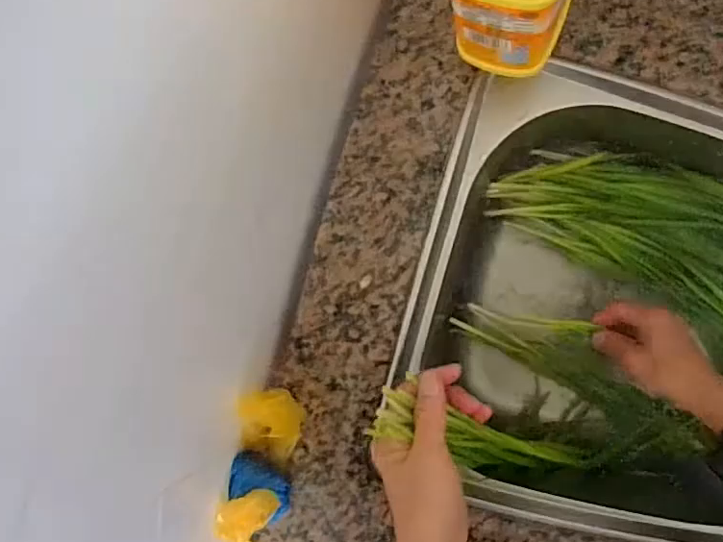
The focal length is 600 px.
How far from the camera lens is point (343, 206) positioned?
1.463 ft

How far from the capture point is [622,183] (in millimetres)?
516

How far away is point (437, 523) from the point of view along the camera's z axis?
342 millimetres

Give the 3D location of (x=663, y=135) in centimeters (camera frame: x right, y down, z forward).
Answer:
(28.4, -12.8, 50.2)

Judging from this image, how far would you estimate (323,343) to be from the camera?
45.0 cm

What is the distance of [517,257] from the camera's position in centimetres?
55.6

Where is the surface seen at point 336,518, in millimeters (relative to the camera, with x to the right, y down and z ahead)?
(-27, 200, 454)

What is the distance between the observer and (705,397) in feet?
1.24

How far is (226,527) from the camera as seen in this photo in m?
0.43

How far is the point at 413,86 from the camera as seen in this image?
43.7 cm

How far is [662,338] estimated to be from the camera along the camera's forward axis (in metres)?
0.43

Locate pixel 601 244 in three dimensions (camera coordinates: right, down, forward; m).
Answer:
(0.228, -0.024, 0.533)
